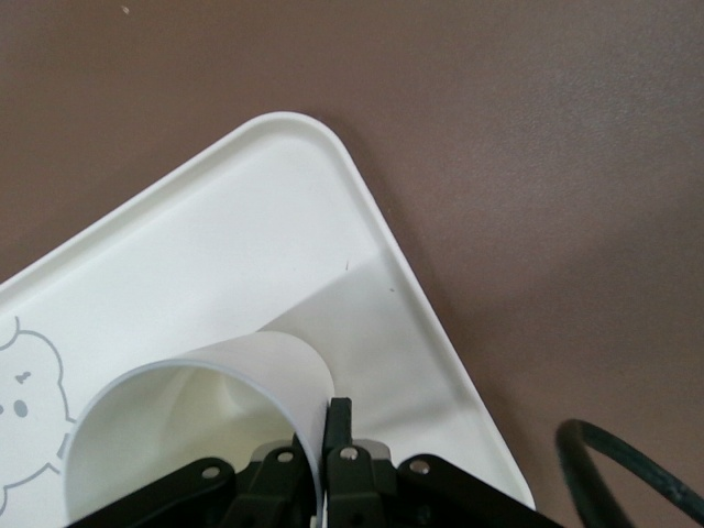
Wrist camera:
* **far object point [440, 300] vs point [224, 505]:** point [440, 300]
* **camera-nearest of point [227, 54] and point [656, 143]:** point [656, 143]
* **depth to point [446, 341]:** 18 cm
* **depth reading for point [582, 172]:** 17 cm
* **depth of point [360, 107]:** 19 cm
